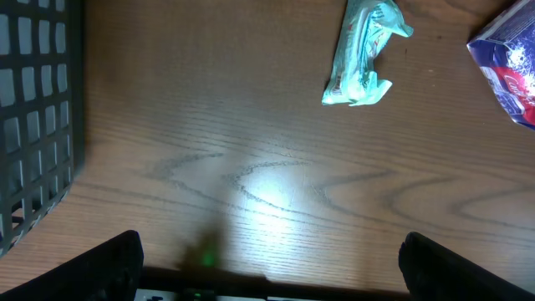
the package @ (502, 46) lateral side relative to the gripper: Right.
shift to point the fingers at the teal packet: Right by 3.8 inches, up by 2.8 inches.
Wrist camera up/down from the tool axis toward the package @ (502, 46): Up.
the teal packet along-axis distance ahead of gripper: 8.0 inches.
the package @ (502, 46) forward offset from fingertips along the approach axis: 8.0 inches.
